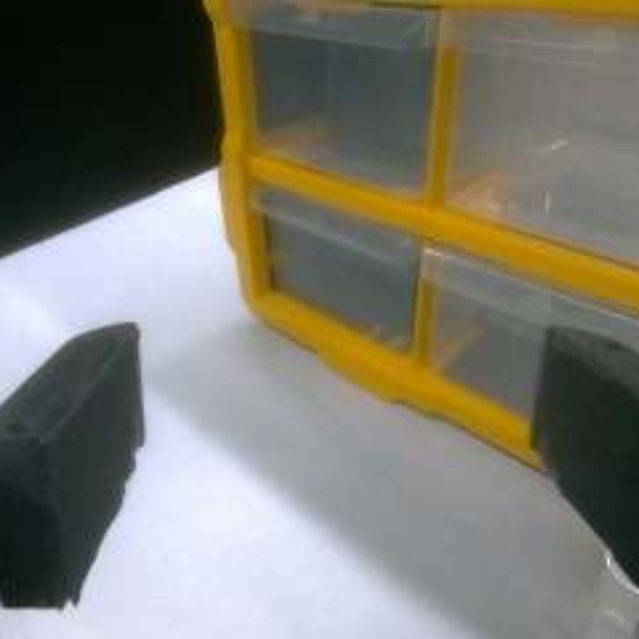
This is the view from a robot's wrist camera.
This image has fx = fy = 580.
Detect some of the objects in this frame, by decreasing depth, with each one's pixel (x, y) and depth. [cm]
clear plastic drawer: [355, 272]; 32.8 cm
clear plastic drawer: [344, 91]; 27.6 cm

